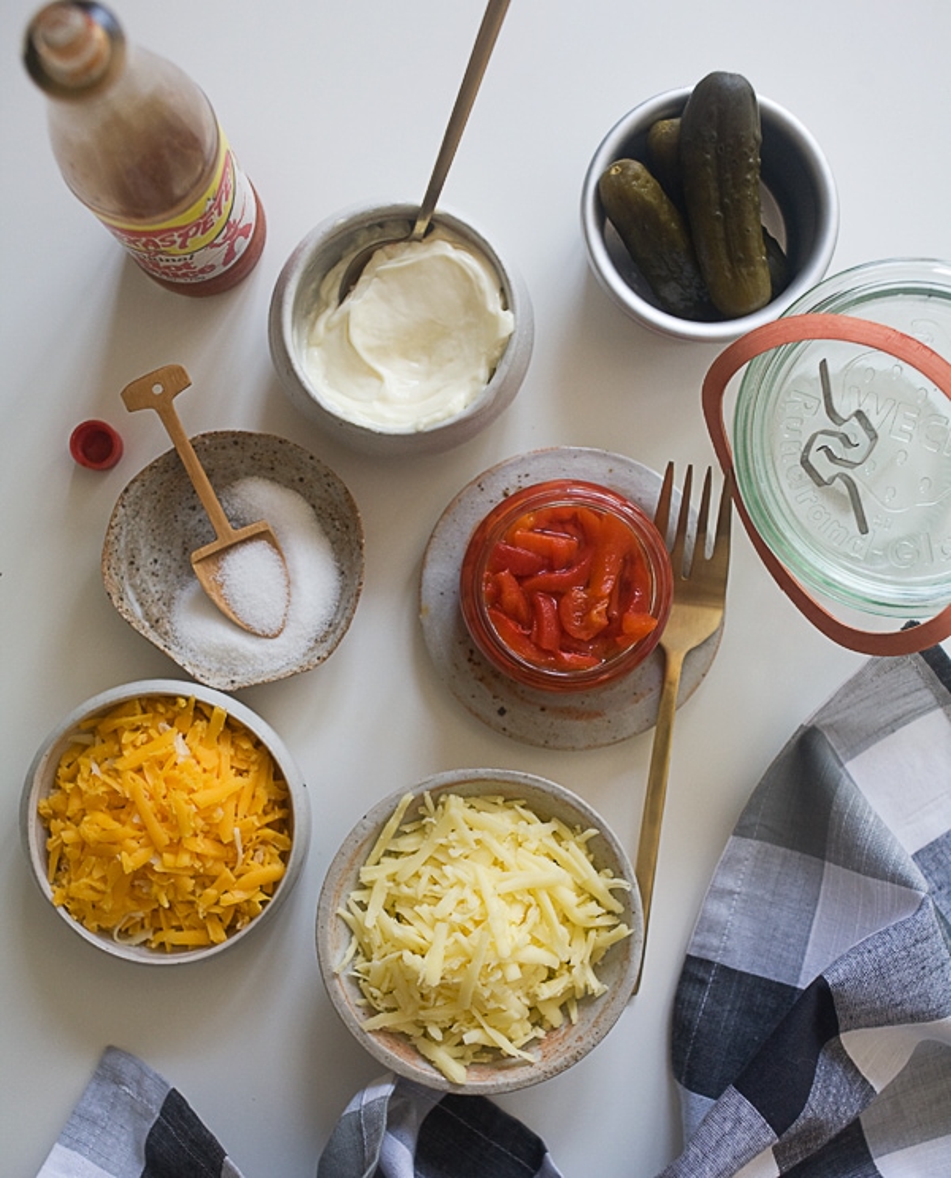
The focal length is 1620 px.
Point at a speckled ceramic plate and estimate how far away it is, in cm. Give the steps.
Position in the image: (490, 682)
Opposite edges: (500, 463), (576, 749)
Apparent span = √((576 - 500)² + (749 - 463)²) = 296 px
Actual span ≈ 11.6 cm
Distance from the camera = focal length × actual span / apparent span = 1620 × 11.6 / 296 = 63.5 cm
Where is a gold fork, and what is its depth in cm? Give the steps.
Position in the image: (677, 644)
Opposite edges: (634, 991), (710, 473)
Apparent span = √((710 - 634)² + (991 - 473)²) = 524 px
Actual span ≈ 20.2 cm
Distance from the camera = focal length × actual span / apparent span = 1620 × 20.2 / 524 = 62.5 cm
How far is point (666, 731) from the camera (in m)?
0.62
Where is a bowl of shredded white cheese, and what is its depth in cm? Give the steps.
Position in the image: (479, 931)
Opposite edges: (352, 1032), (609, 829)
Apparent span = √((609 - 352)² + (1032 - 829)²) = 328 px
Actual span ≈ 11.9 cm
Distance from the camera = focal length × actual span / apparent span = 1620 × 11.9 / 328 = 58.8 cm
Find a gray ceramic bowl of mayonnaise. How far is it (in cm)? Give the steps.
Position in the image: (309, 300)
Opposite edges: (284, 268), (506, 405)
Apparent span = √((506 - 284)² + (405 - 268)²) = 261 px
Actual span ≈ 9.7 cm
Distance from the camera = focal length × actual span / apparent span = 1620 × 9.7 / 261 = 60.2 cm
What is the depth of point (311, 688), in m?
0.64
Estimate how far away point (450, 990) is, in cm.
58.1
